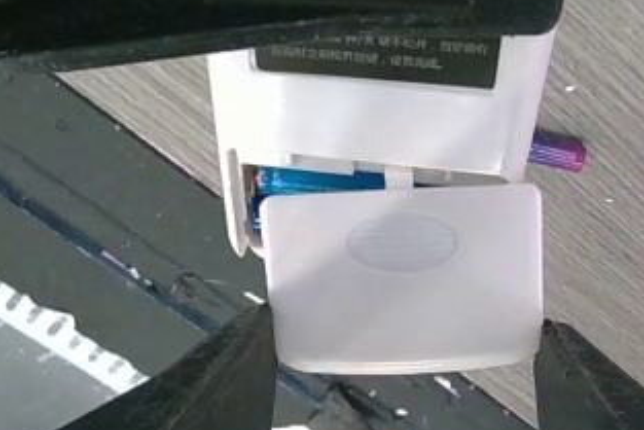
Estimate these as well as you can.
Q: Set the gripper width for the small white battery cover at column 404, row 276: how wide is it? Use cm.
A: 4.9 centimeters
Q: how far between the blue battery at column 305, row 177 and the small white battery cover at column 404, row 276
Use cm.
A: 2.4 centimeters
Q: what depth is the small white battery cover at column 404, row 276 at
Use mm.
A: 142 millimeters
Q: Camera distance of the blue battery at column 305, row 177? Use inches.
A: 5.5 inches
